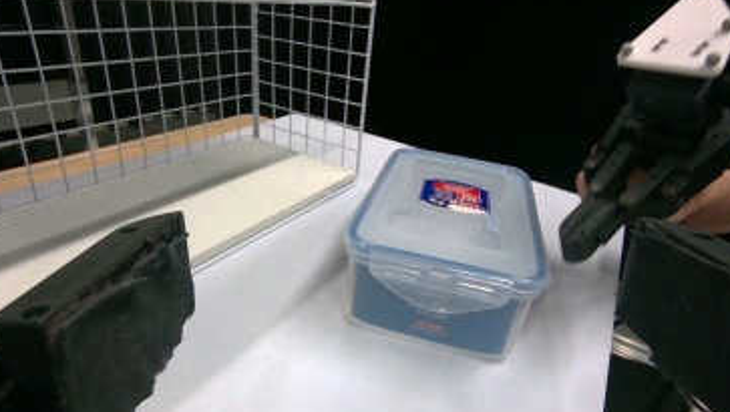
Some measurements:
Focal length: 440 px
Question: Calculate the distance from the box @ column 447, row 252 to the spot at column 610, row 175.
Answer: The distance is about 0.119 m.

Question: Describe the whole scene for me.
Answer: A clear plastic container with a blue-edged lid sits on a white tabletop, next to a white wire-grid rack on the left. Dark gripper fingers show at both lower edges, and another black mechanical gripper reaches in from the right. The background is mostly black.

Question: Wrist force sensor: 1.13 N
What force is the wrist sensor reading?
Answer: The wrist sensor reads 1.13 N.

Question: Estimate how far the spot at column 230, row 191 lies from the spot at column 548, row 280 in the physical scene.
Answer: Roughly 0.292 m.

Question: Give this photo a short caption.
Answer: Clear food container beside a wire rack

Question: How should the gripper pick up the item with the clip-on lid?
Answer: Grip it firmly by its sides and keep it level, rather than pulling on the clips.

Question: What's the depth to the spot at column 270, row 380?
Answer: Close to 0.242 m.

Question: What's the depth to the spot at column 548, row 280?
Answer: The spot at column 548, row 280 sits about 0.249 m away.

